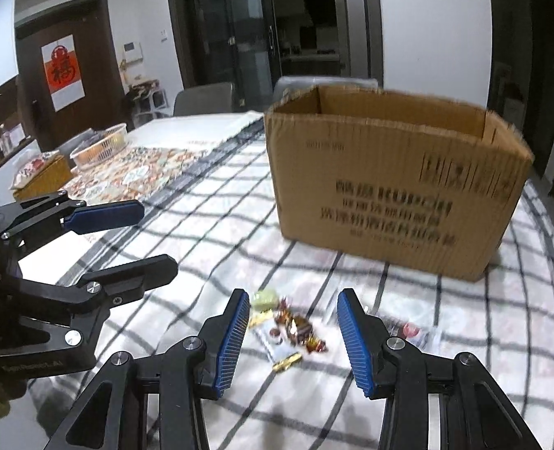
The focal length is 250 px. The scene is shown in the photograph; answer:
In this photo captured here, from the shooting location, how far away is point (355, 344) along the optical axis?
3.25 inches

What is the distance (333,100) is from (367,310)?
255 millimetres

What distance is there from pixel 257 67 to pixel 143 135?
3.543 feet

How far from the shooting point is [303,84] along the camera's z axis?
2.390 feet

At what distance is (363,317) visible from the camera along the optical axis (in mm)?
92

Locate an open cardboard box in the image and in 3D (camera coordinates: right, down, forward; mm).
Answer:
(397,186), at (96, -31, 187)

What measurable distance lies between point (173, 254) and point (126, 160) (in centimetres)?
54.8

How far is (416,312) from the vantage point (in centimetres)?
20.1

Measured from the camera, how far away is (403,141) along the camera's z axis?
0.16m

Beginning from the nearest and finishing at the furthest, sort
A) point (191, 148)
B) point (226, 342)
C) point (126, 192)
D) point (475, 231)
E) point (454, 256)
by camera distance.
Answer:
point (226, 342)
point (475, 231)
point (454, 256)
point (126, 192)
point (191, 148)

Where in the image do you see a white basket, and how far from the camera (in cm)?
(100, 145), 69.8 cm

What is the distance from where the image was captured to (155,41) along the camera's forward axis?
5.270 feet

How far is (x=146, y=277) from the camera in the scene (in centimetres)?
11.5

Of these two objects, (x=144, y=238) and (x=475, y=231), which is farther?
(x=144, y=238)

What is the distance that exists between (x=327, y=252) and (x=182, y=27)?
2.18 metres

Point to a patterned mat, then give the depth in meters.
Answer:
(141, 169), 0.573 meters

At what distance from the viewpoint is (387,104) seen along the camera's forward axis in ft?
0.88

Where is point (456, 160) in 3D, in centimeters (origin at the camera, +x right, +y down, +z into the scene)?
(13.0, -4.7, 14.7)

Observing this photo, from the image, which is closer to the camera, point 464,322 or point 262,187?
point 464,322

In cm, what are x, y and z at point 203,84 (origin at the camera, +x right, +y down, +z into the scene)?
(-63.6, -118.6, 185.5)
